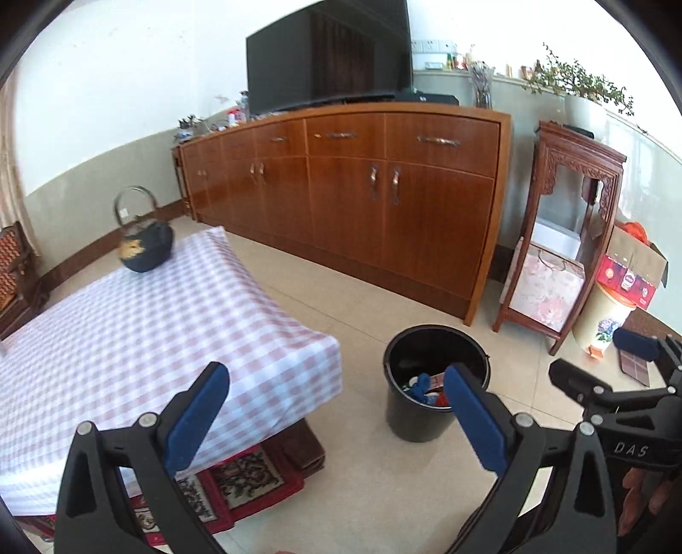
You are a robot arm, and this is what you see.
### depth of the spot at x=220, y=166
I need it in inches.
58.1 in

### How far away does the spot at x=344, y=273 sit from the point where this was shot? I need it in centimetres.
124.6 cm

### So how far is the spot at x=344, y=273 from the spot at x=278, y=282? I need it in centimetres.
31.9 cm

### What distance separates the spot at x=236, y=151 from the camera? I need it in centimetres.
129.3 cm

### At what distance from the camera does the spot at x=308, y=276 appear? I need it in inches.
49.4 in

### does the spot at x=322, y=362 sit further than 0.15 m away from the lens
yes

